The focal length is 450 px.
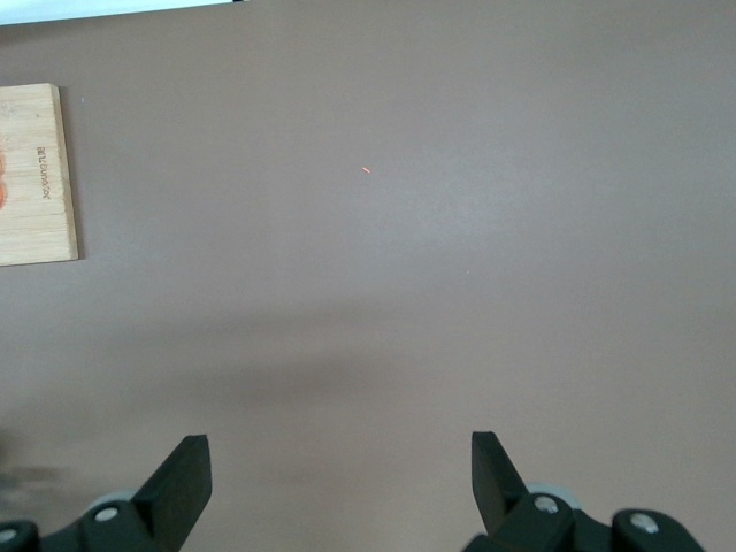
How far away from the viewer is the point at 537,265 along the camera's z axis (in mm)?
605

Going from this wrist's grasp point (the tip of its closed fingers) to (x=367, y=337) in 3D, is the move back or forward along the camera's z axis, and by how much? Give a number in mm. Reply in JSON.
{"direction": "forward", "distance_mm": 453}

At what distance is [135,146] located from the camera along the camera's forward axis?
0.610m

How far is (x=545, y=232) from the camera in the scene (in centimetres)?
60.2

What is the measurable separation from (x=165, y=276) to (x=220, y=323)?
0.101 m

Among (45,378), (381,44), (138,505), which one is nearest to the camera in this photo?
(138,505)

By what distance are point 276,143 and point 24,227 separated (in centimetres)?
36.4

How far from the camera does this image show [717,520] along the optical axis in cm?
61.8

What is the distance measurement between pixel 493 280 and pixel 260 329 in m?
0.329

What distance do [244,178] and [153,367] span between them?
0.970ft

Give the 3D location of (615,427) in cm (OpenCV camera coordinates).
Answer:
(34.1, 20.8, 61.4)

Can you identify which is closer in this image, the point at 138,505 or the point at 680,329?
the point at 138,505

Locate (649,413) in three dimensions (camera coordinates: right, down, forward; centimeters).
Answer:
(38.7, 18.8, 61.2)

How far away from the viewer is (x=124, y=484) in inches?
25.12

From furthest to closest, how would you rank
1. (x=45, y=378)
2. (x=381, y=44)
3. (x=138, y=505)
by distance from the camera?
(x=45, y=378), (x=381, y=44), (x=138, y=505)

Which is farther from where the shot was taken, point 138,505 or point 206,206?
point 206,206

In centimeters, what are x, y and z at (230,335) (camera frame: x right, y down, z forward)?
(-19.6, 8.0, 62.1)

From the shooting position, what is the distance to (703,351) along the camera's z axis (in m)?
0.605

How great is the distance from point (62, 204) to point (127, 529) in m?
0.643

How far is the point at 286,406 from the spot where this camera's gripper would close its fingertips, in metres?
0.489

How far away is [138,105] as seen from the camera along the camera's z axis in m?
0.606

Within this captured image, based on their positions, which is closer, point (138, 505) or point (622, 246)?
point (138, 505)

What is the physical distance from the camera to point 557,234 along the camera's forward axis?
60.1 cm

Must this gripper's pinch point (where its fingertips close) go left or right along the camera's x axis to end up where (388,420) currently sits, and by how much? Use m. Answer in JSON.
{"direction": "right", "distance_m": 0.035}

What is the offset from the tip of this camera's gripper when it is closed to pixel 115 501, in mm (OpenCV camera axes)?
(-53, -4, -54)

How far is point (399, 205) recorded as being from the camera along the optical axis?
60.5 centimetres

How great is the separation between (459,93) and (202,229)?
15.53 inches
